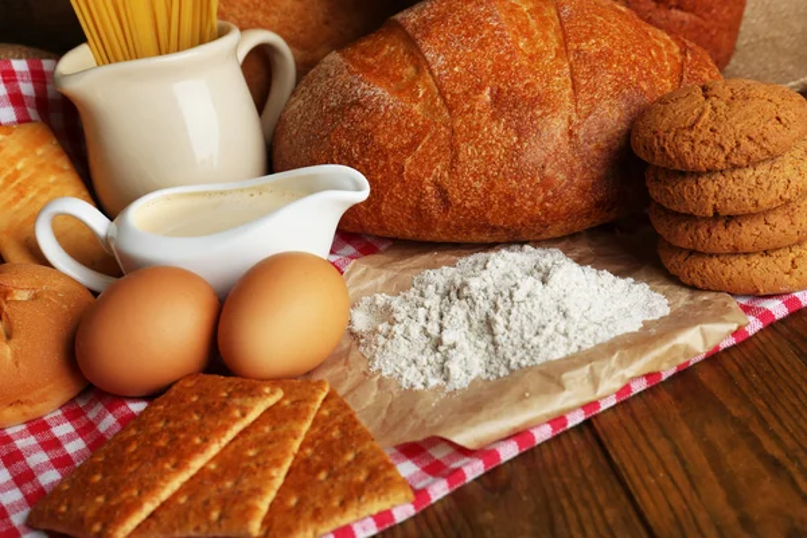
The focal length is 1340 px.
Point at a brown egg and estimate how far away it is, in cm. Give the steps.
Position in the image: (148, 331)
Edges: (82, 371), (213, 289)
Size in pixels = √((213 - 82)² + (371 - 289)²) = 155 px
Real size ≈ 6.0 cm
Distance = focal length × real size / size in pixels = 1340 × 6.0 / 155 = 51.9 cm
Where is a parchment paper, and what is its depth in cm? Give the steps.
Position in the image: (544, 381)
Edges: (314, 377), (733, 300)
Size in pixels = √((733 - 314)² + (377 - 300)²) = 426 px
Real size ≈ 16.7 cm
Distance = focal length × real size / size in pixels = 1340 × 16.7 / 426 = 52.5 cm
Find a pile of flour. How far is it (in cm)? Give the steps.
Position in the image: (498, 316)
Edges: (358, 340), (659, 295)
Size in pixels = √((659 - 358)² + (340 - 295)²) = 304 px
Real size ≈ 12.4 cm
Distance = focal length × real size / size in pixels = 1340 × 12.4 / 304 = 54.7 cm
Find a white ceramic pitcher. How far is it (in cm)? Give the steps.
Position in the image: (218, 245)
Edges: (43, 253), (369, 194)
Size in pixels = √((369 - 43)² + (253 - 194)²) = 331 px
Real size ≈ 13.7 cm
Distance = focal length × real size / size in pixels = 1340 × 13.7 / 331 = 55.5 cm
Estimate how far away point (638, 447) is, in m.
0.50
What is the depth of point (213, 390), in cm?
50.9
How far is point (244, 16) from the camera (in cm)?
67.5
